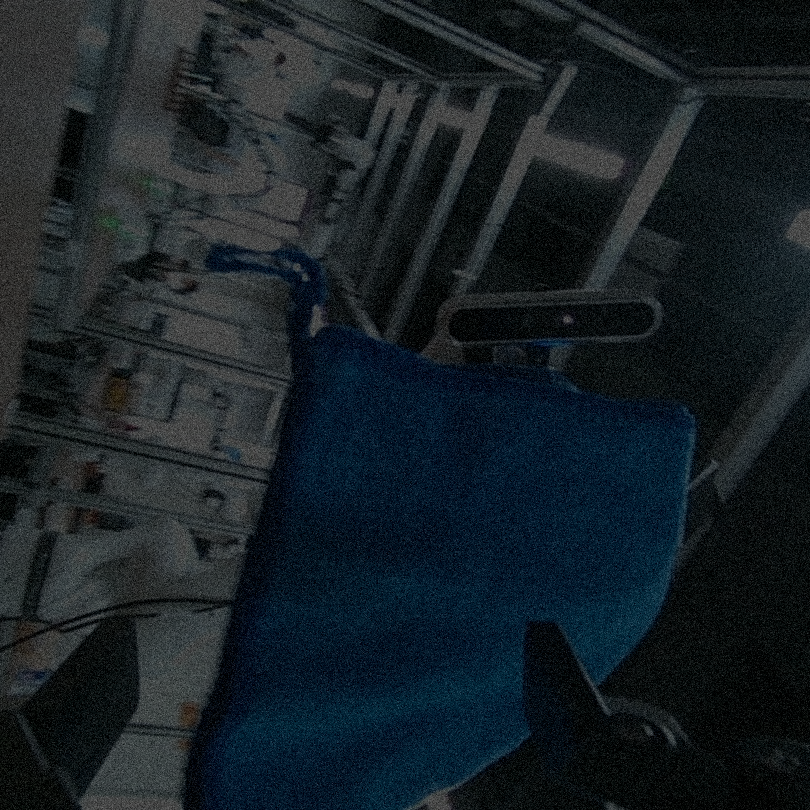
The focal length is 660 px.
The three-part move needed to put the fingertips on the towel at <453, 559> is 30 millimetres to the right, 27 millimetres up and 3 millimetres back.
